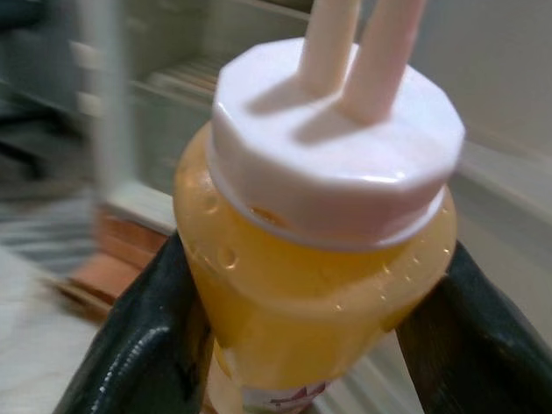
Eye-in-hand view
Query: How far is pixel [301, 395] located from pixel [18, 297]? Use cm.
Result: Approx. 93.6 cm.
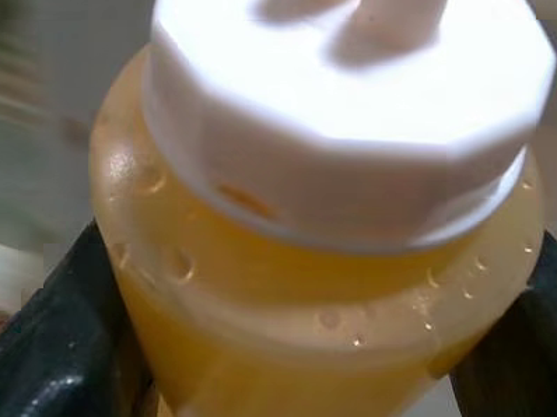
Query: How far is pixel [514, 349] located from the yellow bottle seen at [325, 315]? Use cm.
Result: Approx. 2.5 cm.
